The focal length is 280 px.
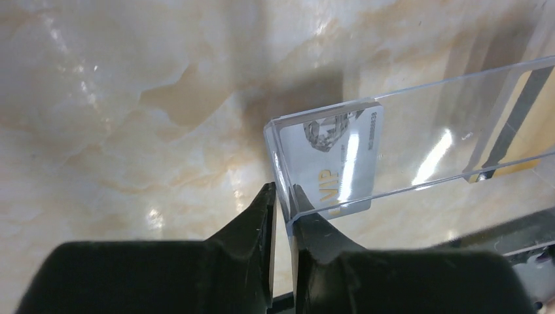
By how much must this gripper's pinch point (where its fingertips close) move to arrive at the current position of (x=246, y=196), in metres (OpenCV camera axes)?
(-0.024, 0.008, 0.044)

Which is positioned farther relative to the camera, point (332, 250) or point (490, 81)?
point (490, 81)

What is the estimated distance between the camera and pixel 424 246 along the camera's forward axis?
1.099 feet

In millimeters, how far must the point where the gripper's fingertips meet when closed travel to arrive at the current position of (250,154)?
36

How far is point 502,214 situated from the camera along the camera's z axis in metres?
0.342

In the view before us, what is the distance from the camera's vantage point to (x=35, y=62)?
0.364ft

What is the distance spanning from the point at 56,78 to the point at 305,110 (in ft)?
0.385

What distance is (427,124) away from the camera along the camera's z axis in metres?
0.196

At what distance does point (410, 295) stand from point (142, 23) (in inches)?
5.09

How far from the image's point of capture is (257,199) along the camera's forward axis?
0.121 m

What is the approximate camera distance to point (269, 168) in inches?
7.23

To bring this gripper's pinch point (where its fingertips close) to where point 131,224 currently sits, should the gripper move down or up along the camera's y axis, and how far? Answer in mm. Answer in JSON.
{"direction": "down", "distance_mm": 23}

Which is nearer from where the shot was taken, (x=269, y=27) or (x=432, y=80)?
(x=269, y=27)

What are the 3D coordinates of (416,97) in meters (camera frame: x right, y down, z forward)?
(0.086, -0.038, 0.181)

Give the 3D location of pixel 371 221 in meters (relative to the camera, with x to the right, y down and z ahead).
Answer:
(0.083, 0.060, 0.262)

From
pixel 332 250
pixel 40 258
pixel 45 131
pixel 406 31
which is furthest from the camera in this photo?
pixel 40 258

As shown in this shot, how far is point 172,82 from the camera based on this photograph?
5.17 inches

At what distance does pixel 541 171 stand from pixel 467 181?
0.110 meters

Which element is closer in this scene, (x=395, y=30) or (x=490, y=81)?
(x=395, y=30)

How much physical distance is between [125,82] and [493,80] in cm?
22.2

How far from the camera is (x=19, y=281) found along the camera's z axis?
0.182 m

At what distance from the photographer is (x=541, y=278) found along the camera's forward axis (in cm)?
57.7

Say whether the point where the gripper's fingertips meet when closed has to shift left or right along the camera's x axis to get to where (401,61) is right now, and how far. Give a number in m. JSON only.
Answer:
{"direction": "right", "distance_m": 0.069}

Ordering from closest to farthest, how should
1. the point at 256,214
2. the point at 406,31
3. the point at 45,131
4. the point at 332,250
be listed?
the point at 332,250 < the point at 256,214 < the point at 45,131 < the point at 406,31

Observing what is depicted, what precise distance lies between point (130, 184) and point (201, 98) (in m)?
0.068

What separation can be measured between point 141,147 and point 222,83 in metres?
0.055

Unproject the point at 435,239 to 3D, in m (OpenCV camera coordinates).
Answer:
(0.181, 0.097, 0.330)
